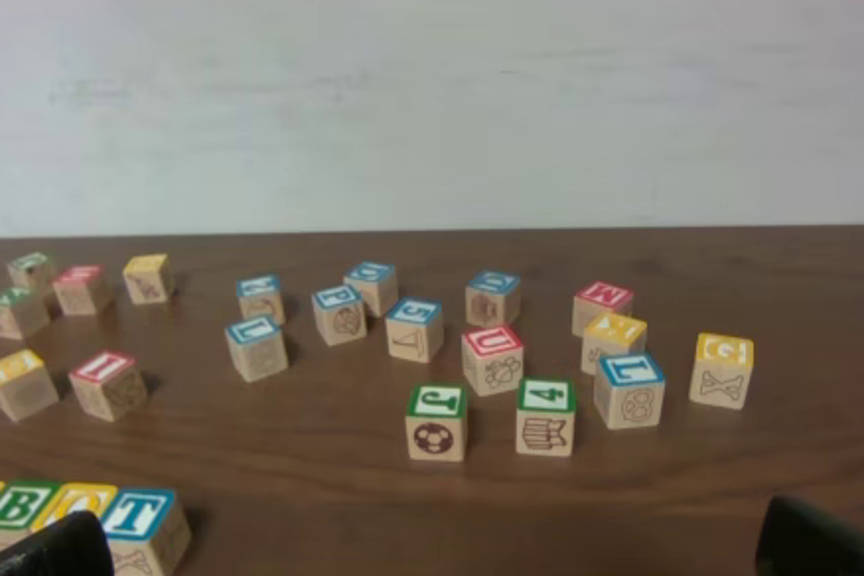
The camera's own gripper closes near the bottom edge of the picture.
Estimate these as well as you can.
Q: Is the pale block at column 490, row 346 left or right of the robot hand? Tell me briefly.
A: Easy: right.
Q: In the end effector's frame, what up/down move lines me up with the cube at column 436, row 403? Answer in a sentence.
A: The gripper's vertical error to the cube at column 436, row 403, expressed in its own frame, is 108 millimetres down.
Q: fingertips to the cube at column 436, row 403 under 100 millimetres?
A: no
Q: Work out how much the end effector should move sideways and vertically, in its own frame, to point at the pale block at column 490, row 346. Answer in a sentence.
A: Move the gripper 41 millimetres right and 98 millimetres down.
